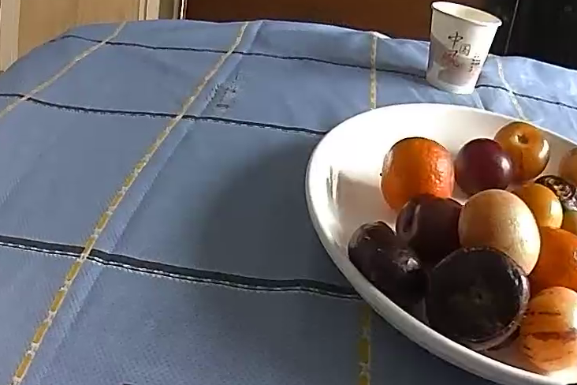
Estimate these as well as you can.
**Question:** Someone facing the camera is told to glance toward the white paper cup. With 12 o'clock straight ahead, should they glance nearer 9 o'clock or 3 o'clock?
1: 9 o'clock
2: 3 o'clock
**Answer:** 1

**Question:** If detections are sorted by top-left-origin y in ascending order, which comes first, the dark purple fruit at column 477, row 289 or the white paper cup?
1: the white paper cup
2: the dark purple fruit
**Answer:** 1

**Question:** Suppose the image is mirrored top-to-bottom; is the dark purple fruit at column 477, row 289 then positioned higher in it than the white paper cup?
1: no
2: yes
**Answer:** 2

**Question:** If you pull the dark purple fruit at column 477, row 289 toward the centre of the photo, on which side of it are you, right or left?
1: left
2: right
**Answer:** 1

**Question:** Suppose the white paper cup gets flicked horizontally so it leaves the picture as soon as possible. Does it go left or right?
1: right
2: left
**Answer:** 1

